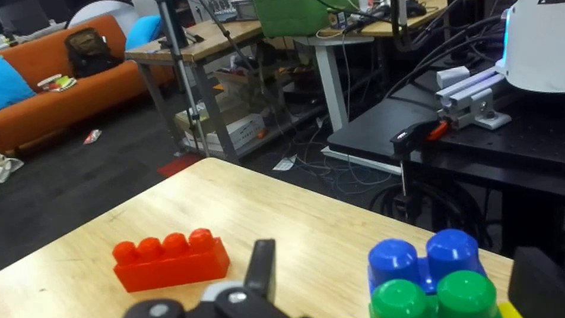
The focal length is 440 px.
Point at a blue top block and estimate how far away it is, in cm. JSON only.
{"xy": [396, 263], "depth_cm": 22.8}
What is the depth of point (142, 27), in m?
3.717
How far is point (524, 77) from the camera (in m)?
0.556
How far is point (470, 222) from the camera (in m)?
0.625
